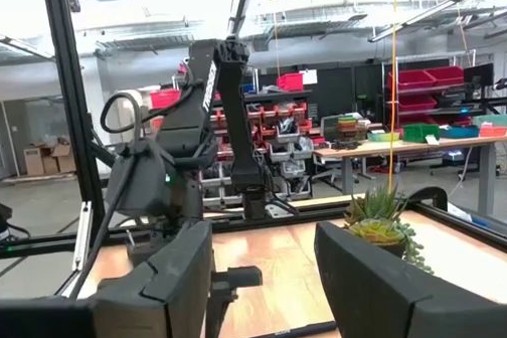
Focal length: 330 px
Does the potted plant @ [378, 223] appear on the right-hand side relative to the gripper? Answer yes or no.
yes
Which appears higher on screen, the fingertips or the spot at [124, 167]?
the spot at [124, 167]
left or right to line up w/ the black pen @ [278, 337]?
right
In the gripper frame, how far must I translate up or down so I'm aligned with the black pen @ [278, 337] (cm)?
24.3 centimetres down
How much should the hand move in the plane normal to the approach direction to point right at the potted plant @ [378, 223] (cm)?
20.4 centimetres to the right; 17.4 centimetres down
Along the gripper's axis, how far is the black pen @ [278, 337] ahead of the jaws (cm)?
about 18.7 centimetres
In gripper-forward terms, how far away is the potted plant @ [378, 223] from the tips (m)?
about 0.329 metres
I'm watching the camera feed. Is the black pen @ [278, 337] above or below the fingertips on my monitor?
below
